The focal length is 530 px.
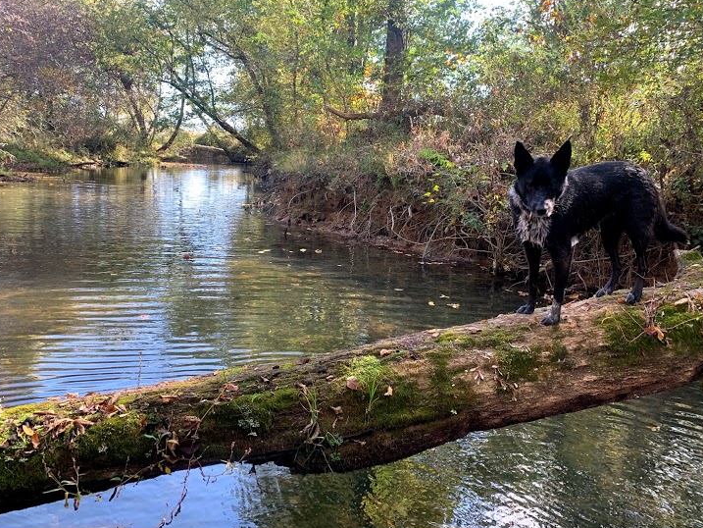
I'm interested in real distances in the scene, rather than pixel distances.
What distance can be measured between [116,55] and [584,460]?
38.3 m

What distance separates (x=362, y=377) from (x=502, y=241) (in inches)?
369

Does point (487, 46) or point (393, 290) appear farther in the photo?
point (487, 46)

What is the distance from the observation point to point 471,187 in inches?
489

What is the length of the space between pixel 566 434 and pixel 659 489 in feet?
3.30

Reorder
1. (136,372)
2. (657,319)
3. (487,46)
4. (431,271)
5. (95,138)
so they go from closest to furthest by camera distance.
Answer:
(657,319) → (136,372) → (431,271) → (487,46) → (95,138)

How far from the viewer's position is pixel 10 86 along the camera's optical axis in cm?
2890

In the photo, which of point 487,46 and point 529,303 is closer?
point 529,303

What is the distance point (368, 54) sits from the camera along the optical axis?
831 inches

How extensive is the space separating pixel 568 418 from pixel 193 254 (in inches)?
387

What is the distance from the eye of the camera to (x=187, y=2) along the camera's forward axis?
104 ft

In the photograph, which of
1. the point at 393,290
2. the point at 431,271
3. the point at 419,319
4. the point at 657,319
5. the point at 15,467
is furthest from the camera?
the point at 431,271

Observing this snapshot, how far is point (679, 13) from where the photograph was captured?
797cm

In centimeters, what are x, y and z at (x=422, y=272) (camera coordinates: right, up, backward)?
(168, -19, -1257)

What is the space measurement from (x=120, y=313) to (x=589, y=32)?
9811 millimetres

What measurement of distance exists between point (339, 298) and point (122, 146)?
43453mm

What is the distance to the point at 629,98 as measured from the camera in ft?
34.8

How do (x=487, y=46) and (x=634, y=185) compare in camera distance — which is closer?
(x=634, y=185)

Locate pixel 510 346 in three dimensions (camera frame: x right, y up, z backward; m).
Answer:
(1.16, -0.60, -3.86)

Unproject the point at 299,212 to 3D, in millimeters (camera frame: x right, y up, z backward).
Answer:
(-1937, 1934, -19951)

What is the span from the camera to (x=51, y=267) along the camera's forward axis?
1108 cm

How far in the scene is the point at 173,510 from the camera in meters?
3.96

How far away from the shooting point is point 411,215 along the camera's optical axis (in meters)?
15.5
